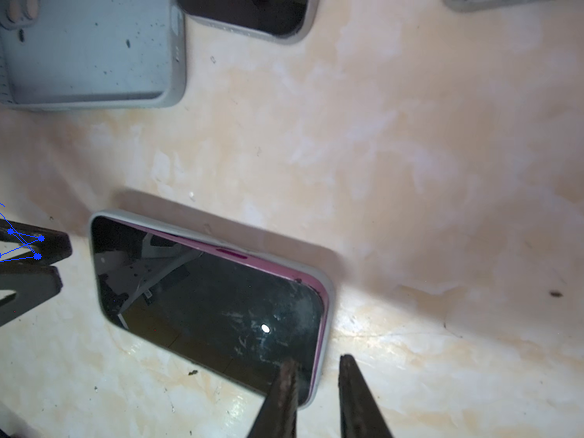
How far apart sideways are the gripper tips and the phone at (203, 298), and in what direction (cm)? left 6.0 centimeters
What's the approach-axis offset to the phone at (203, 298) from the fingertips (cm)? 4.9 centimeters
